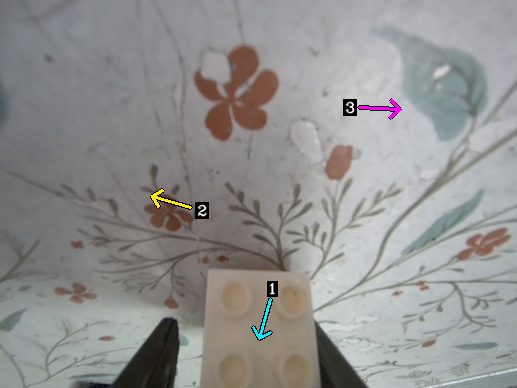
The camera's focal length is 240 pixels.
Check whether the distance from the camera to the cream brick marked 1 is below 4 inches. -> Yep.
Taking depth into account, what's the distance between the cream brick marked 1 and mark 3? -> About 2.6 inches.
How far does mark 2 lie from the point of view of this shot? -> About 2.3 inches from the camera.
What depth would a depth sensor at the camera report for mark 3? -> Looks like 2.0 inches.
